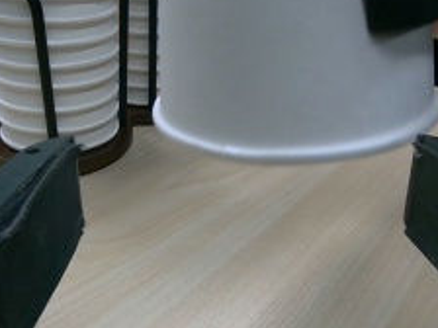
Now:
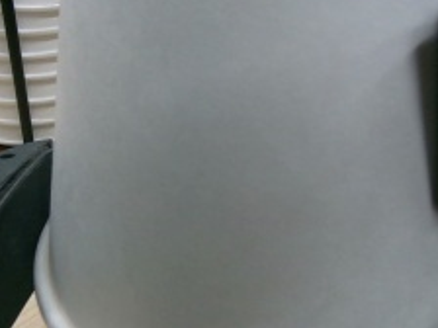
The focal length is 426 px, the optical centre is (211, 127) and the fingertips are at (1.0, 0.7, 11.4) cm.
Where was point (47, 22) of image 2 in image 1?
[75, 34]
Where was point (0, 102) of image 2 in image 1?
[28, 111]
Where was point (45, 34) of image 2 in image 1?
[72, 45]
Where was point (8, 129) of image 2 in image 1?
[35, 137]
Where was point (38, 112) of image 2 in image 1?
[64, 120]
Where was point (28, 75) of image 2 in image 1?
[55, 85]
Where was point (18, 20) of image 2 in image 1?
[47, 32]
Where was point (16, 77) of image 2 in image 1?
[44, 87]
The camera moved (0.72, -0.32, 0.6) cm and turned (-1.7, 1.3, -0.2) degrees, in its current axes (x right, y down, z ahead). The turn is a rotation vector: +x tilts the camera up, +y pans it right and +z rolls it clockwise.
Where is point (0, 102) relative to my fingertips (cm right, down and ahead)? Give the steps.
Same point in image 1: (28, 111)
Lens distortion: small
Without the rotation = (28, 111) rotated by (1.7, -1.3, 0.2) degrees = (16, 97)
Shift in x = 16 - 0 = 16 px
Pixels from centre = 16 - 211 = -195 px
Depth = (focal length * move right - pixels from centre * move ahead) / shift = (426 * 0.72 - (-195) * 0.6) / 16 = (306.72 - (-117)) / 16 = 423.72 / 16 = 26.5 cm
Right of the camera = (x - centre x) * depth / focal length = (0 - 211) * 26.5 / 426 = -13.1 cm
Down from the camera = (y - centre y) * depth / focal length = (102 - 127) * 26.5 / 426 = -1.6 cm
From the fingertips = (right, down, depth) - fingertips = (-13.1, -1.6, 26.5) - (1.0, 0.7, 11.4) = (-14.1, -2.3, 15.1) cm
Between the fingers? no
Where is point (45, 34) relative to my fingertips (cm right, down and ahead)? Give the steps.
Same point in image 1: (72, 45)
Lens distortion: small
Without the rotation = (72, 45) rotated by (1.7, -1.3, 0.2) degrees = (61, 31)
Shift in x = 61 - 45 = 16 px
Pixels from centre = 61 - 211 = -150 px
Depth = (focal length * move right - pixels from centre * move ahead) / shift = (426 * 0.72 - (-150) * 0.6) / 16 = (306.72 - (-90)) / 16 = 396.72 / 16 = 24.8 cm
Right of the camera = (x - centre x) * depth / focal length = (45 - 211) * 24.8 / 426 = -9.7 cm
Down from the camera = (y - centre y) * depth / focal length = (34 - 127) * 24.8 / 426 = -5.4 cm
From the fingertips = (right, down, depth) - fingertips = (-9.7, -5.4, 24.8) - (1.0, 0.7, 11.4) = (-10.7, -6.1, 13.4) cm
Between the fingers? no
